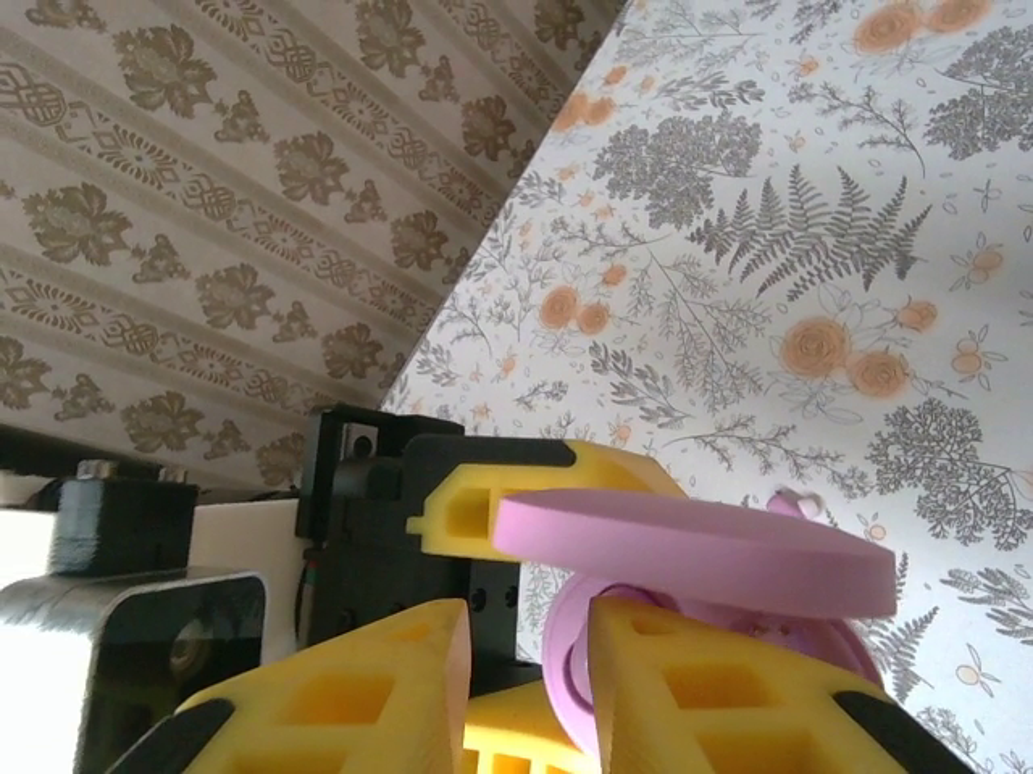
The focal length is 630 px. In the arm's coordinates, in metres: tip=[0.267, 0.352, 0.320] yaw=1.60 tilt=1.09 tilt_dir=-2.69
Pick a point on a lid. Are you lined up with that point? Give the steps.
Lid: at (680, 547)
Spot straight below the gripper: (914, 686)
Gap right in the picture ≈ 0.027 m (as if seen from straight overhead; perspective puts the point's pixel left of the landing spot)
Gap up in the picture ≈ 0.006 m
Picture right, in the arm's axes = (cos(yaw), sin(yaw)) = (cos(1.60), sin(1.60)) = (-0.029, 1.000)
Picture up, in the arm's axes = (-sin(yaw), cos(yaw)) = (-1.000, -0.029)
Move = gap right × picture right + gap up × picture up = 0.027 × (-0.029, 1.000) + 0.006 × (-1.000, -0.029) = (-0.007, 0.027) m
New position = tip + move = (0.267, 0.352) + (-0.007, 0.027) = (0.260, 0.379) m
Distance to move = √((-0.007)² + 0.027²) = 0.028 m
Lined up (within 0.02 m)? 0.028 ≥ 0.02, so no
